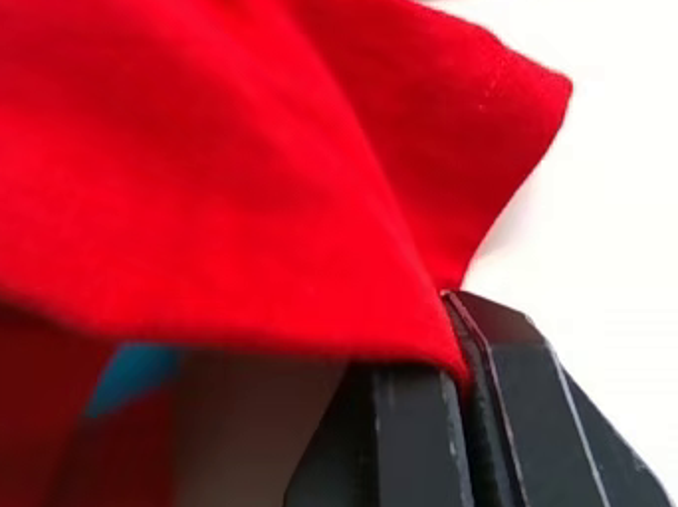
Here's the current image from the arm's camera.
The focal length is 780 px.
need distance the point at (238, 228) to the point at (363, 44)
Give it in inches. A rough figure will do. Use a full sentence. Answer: From the point at (238, 228) to the point at (363, 44) it is 2 in.
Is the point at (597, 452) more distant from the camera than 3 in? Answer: no
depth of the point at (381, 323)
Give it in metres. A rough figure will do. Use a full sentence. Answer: The range from the camera to the point at (381, 323) is 0.07 m.
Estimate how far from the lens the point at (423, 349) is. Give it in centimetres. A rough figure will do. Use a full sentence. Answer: Along the camera's viewing axis, the point at (423, 349) is 7 cm out.
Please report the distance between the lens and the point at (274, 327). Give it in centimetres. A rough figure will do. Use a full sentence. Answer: From the lens, the point at (274, 327) is about 7 cm away.
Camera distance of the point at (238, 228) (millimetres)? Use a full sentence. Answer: The z-distance from the camera to the point at (238, 228) is 84 mm.
